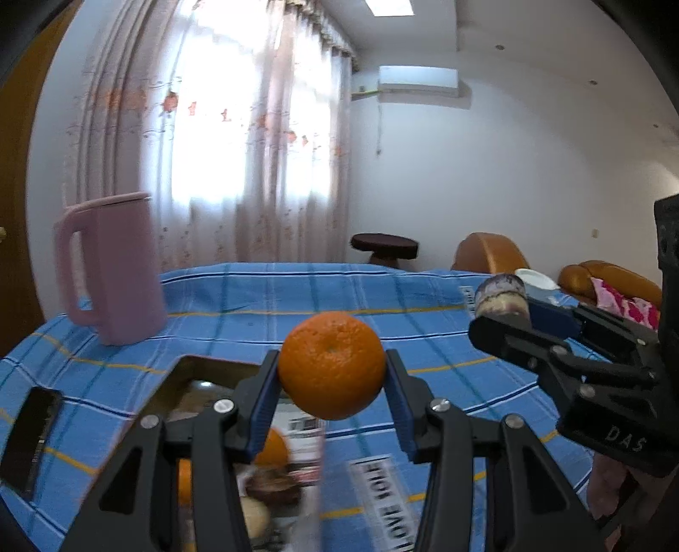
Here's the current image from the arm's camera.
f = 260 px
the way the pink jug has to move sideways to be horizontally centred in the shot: right.
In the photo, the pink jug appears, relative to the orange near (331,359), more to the left.
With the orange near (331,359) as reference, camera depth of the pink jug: farther.
